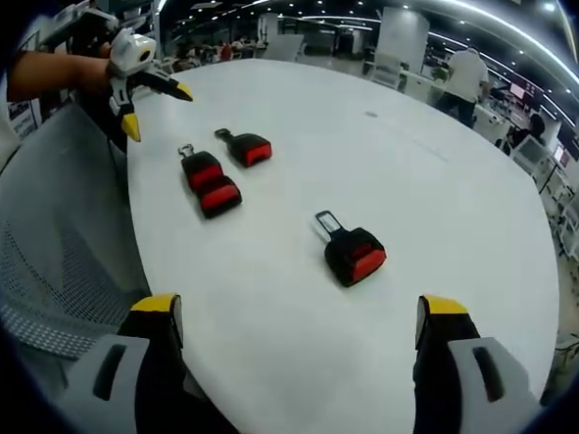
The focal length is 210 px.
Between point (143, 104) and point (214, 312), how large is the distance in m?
0.917

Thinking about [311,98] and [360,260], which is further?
[311,98]

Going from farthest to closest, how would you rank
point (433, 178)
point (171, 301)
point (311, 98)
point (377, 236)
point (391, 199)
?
point (311, 98), point (433, 178), point (391, 199), point (377, 236), point (171, 301)

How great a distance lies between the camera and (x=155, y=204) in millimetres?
262

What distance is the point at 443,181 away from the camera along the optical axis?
0.357 metres

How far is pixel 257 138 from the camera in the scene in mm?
327

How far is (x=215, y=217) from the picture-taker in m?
0.252

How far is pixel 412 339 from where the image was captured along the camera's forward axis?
0.505 ft

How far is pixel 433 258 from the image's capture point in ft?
0.732

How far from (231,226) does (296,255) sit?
85 millimetres

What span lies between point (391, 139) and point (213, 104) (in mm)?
517

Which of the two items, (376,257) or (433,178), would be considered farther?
(433,178)

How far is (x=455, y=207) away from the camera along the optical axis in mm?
300

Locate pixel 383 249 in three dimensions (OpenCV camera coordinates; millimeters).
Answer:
(99, 34, 202)

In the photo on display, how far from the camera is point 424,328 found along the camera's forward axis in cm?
6.6

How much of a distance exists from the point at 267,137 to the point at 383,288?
1.137 feet

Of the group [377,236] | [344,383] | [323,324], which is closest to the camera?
[344,383]

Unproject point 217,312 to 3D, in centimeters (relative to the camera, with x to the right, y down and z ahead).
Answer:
(-6.7, 8.8, 17.1)

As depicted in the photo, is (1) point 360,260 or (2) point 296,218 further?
(2) point 296,218

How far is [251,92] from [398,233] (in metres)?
0.629

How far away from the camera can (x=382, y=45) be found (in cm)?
214.9

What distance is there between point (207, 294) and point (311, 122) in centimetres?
43.5

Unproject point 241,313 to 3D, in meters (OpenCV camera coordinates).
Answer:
(-0.044, 0.089, 0.172)
